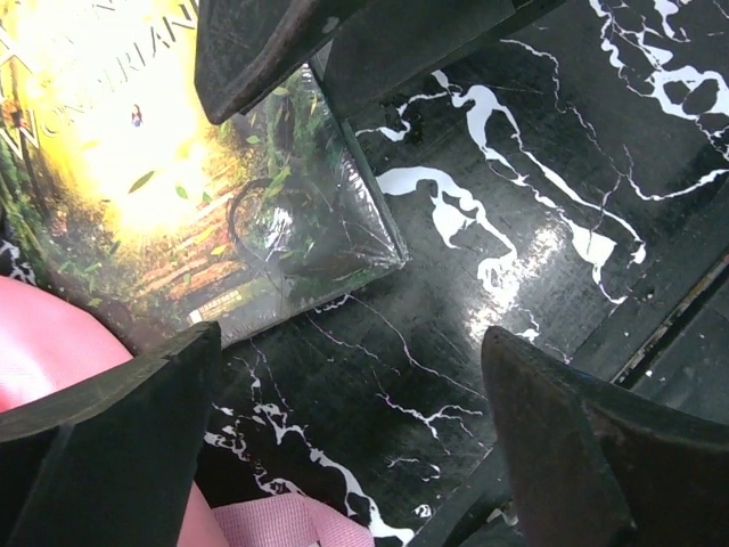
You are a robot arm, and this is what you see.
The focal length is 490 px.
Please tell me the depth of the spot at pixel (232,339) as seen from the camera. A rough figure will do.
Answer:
7 inches
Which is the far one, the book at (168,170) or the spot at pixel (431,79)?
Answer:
The spot at pixel (431,79)
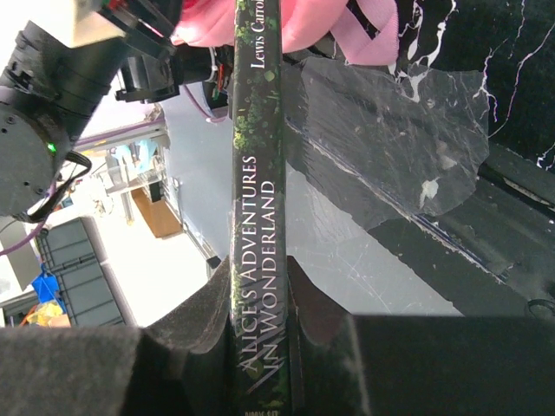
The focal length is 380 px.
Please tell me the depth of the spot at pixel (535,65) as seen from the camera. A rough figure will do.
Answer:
9 inches
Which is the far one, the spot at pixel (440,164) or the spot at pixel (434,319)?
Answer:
The spot at pixel (440,164)
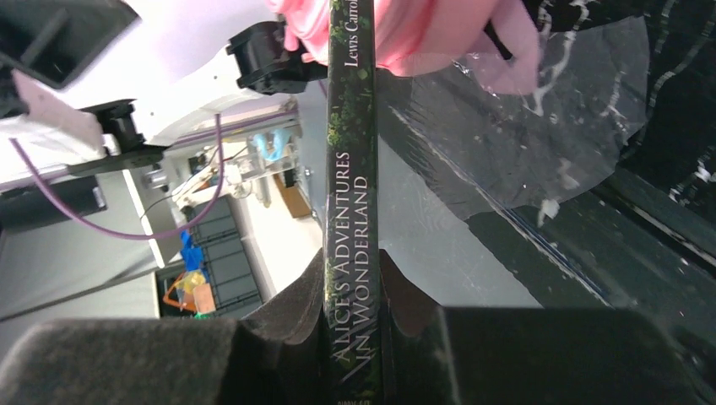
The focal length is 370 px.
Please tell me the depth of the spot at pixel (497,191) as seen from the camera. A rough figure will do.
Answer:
13 inches
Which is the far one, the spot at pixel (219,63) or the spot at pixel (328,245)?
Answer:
The spot at pixel (219,63)
